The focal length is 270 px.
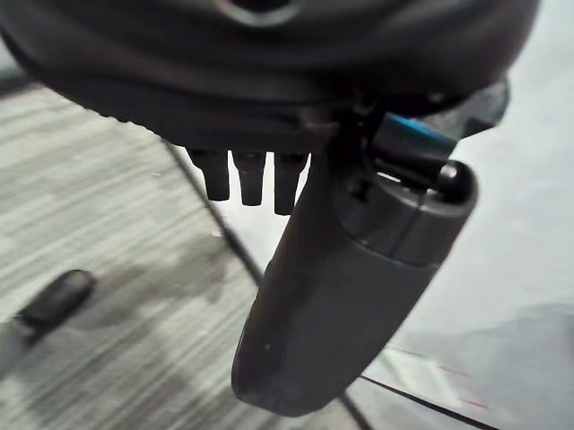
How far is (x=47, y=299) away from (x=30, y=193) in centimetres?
22.8

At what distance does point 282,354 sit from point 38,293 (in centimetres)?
67.3

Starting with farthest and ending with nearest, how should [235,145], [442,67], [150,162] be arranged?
[150,162], [235,145], [442,67]

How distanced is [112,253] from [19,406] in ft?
1.03

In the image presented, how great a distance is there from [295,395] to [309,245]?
0.06 metres

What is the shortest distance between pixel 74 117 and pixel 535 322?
0.90 m

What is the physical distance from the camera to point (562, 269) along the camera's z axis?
198 millimetres

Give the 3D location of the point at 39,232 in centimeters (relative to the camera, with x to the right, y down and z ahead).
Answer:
(-51.3, 1.8, 55.9)

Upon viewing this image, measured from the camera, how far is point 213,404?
624 millimetres

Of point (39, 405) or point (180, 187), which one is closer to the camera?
point (39, 405)

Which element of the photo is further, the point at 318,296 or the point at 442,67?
the point at 318,296

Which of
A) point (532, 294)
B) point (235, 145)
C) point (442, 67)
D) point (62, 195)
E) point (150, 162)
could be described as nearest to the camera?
point (442, 67)

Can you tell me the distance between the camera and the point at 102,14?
0.131ft

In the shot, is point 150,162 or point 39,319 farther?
point 150,162

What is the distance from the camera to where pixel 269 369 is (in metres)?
0.09

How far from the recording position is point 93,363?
544mm

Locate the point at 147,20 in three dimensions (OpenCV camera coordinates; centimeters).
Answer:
(-2.1, -3.0, 4.0)

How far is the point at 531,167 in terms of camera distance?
0.18 metres

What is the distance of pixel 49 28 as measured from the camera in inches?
1.65

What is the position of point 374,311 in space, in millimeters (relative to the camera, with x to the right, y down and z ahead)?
(22, 22, 68)

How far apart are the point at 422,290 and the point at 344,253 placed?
21 millimetres

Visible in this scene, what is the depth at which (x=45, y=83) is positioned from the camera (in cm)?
5.3

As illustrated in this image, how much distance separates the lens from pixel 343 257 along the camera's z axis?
2.42 inches
